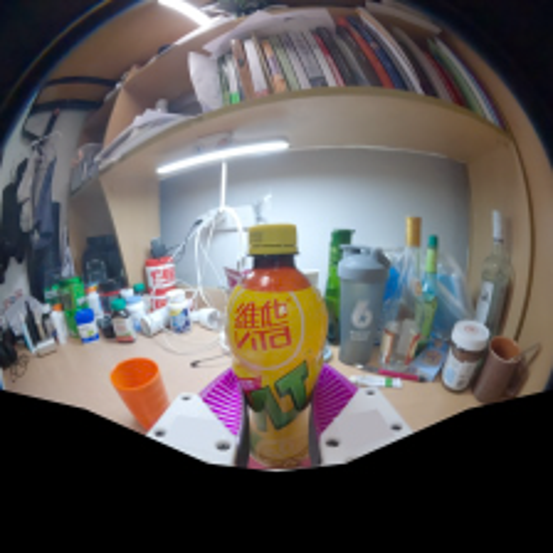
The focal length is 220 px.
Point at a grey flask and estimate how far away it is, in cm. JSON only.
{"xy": [364, 302], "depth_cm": 32.8}
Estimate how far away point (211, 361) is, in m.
0.385
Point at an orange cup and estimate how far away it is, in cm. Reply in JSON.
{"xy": [139, 391], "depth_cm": 16.9}
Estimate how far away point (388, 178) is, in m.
0.532
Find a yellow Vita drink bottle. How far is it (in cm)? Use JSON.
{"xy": [275, 334], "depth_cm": 9.2}
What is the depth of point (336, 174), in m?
0.583
